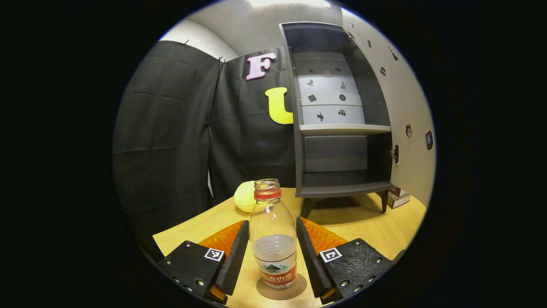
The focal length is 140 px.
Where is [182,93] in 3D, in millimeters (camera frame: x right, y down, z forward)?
(-706, -557, 794)

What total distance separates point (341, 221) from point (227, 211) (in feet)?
1.601

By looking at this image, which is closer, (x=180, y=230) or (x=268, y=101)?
(x=180, y=230)

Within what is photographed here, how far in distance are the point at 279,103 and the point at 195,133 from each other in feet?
2.252

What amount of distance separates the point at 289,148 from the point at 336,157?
12.84 inches

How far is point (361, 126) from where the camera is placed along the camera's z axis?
35.4 cm

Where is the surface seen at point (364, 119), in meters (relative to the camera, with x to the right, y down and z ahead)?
(0.502, -0.224, 0.586)

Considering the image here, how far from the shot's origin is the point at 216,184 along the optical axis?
1.072m

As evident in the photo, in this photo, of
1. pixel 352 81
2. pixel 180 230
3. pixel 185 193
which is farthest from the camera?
pixel 185 193

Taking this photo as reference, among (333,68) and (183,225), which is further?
(333,68)

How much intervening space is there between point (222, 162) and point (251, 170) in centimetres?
25.6

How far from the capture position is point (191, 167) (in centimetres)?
90.1

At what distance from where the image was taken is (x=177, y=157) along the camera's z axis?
31.64 inches

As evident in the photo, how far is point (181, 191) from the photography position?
80.9 cm

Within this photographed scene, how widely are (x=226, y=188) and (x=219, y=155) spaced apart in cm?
32.2

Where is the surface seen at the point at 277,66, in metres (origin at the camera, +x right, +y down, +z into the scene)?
(0.043, -0.816, 0.871)

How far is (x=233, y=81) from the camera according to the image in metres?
0.981

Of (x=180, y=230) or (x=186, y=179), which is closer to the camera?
(x=180, y=230)

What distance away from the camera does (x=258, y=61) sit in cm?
91.4

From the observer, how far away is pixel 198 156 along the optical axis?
3.165ft

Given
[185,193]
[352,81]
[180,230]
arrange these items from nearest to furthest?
[180,230] → [352,81] → [185,193]

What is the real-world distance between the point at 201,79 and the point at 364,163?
1.455 meters

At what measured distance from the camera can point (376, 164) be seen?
0.505 m
